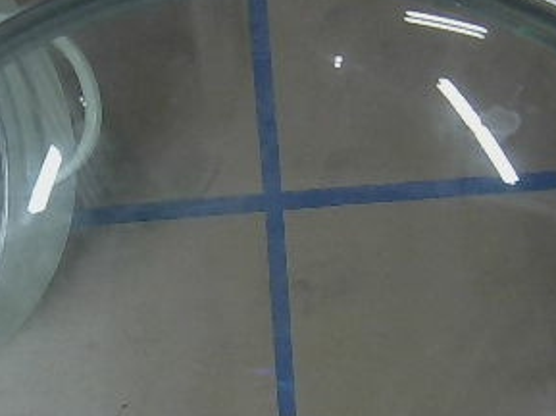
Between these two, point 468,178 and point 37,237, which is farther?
point 468,178

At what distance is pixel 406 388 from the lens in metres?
0.490

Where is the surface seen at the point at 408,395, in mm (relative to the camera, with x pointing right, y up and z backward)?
(73, -105, -491)

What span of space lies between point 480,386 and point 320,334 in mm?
93

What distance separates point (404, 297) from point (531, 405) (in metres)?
0.094

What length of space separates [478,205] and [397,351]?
3.56 inches

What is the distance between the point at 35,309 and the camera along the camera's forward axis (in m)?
0.483

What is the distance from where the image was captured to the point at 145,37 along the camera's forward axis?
46.8cm

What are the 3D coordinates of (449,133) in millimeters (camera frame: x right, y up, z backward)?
(90, 38, -477)

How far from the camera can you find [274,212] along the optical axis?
1.576 feet

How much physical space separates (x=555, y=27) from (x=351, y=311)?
311mm

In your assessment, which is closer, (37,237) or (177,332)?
(37,237)

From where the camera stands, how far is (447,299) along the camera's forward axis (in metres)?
0.486

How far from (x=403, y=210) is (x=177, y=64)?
142 mm

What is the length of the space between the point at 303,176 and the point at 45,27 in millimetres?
295

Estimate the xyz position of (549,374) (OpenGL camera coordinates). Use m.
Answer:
(0.150, -0.092, -0.490)

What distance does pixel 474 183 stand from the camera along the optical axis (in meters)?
0.479

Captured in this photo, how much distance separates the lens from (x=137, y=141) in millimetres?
475

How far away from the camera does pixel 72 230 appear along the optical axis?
481 millimetres

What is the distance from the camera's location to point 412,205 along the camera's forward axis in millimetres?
480

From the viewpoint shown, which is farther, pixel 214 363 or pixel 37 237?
pixel 214 363
